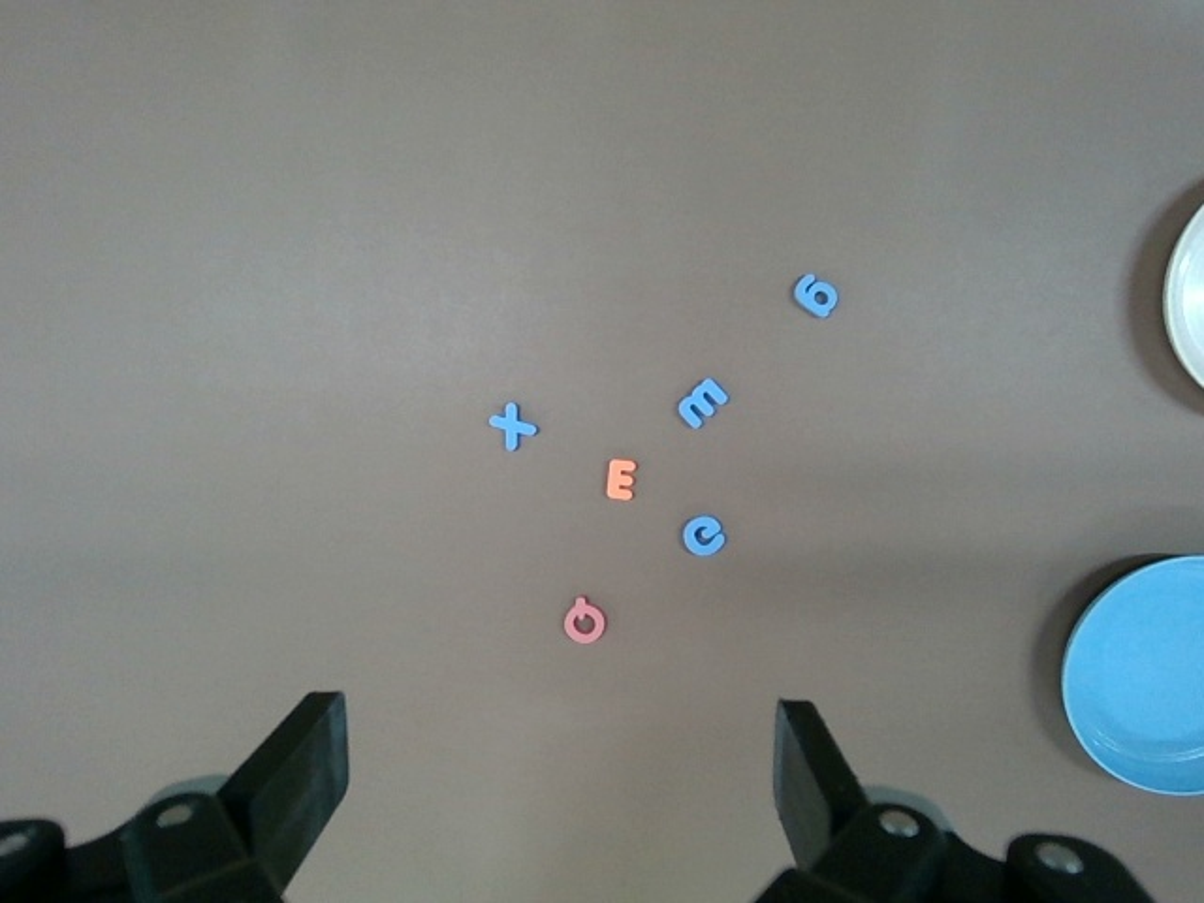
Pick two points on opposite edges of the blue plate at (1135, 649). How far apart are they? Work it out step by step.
Physical size ≈ 17.5 cm
Edge pixels: (1133, 572), (1133, 785)
Size in pixels = 785 − 572 = 213 px
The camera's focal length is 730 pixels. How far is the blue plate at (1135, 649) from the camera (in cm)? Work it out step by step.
Depth = focal length × physical size / size in pixels = 730 × 17.5 / 213 = 60.0 cm
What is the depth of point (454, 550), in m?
0.607
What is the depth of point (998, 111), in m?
0.556
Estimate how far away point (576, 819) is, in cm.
63.1
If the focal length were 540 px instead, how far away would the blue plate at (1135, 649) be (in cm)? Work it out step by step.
Depth = focal length × physical size / size in pixels = 540 × 17.5 / 213 = 44.4 cm
